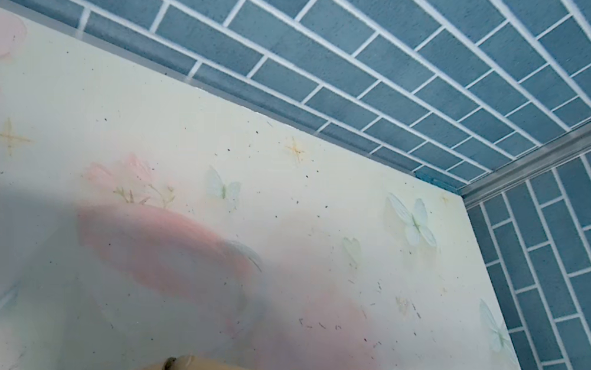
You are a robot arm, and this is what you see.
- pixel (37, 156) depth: 286 millimetres
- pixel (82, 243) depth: 278 millimetres
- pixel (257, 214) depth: 431 millimetres
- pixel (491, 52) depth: 588 millimetres
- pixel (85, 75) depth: 355 millimetres
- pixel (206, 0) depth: 422 millimetres
